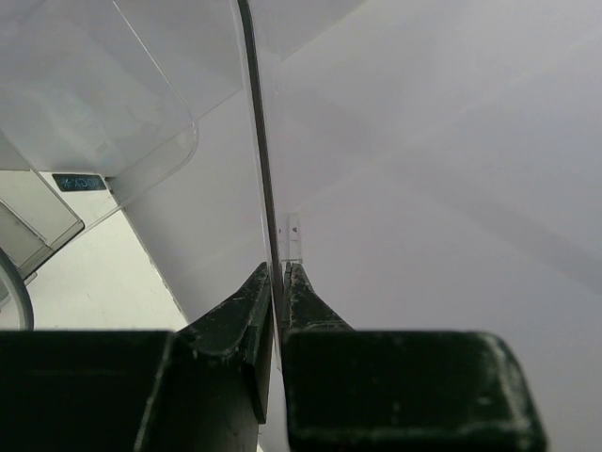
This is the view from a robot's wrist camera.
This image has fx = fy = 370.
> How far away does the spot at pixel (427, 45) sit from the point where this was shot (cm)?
63 cm from the camera.
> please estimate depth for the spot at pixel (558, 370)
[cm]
Depth: 61 cm.
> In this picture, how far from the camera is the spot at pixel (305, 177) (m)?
Approximately 0.69 m.
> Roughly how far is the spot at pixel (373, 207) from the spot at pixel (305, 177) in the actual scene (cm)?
approx 14 cm
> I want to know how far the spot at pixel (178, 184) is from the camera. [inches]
Approximately 29 in.
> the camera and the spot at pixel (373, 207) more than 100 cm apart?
nope
